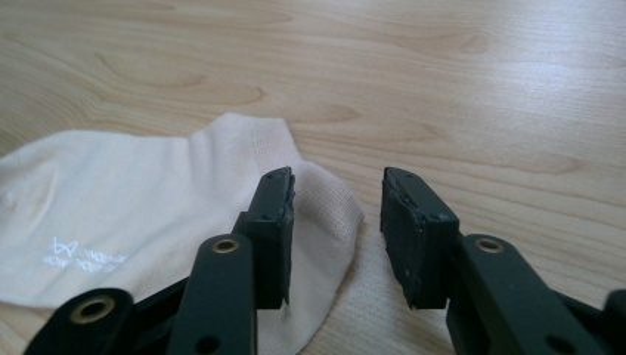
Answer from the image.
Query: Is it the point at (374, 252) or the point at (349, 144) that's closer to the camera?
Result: point at (374, 252)
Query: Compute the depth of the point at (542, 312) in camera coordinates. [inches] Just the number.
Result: 2.0
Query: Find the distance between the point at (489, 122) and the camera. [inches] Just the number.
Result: 5.0
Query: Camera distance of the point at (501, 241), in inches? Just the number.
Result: 2.8
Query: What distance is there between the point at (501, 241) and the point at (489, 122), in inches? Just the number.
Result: 2.9
